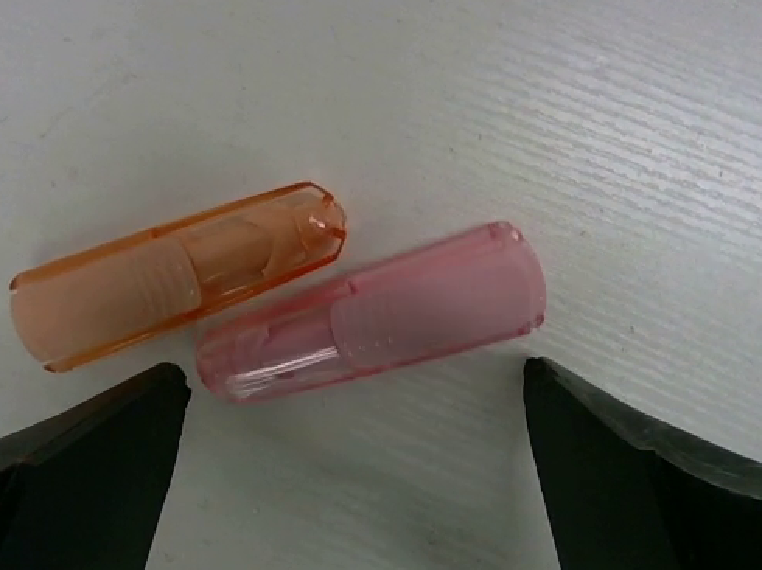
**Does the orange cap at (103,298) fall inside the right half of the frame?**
No.

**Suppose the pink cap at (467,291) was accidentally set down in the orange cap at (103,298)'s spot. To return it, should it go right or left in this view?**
Right.

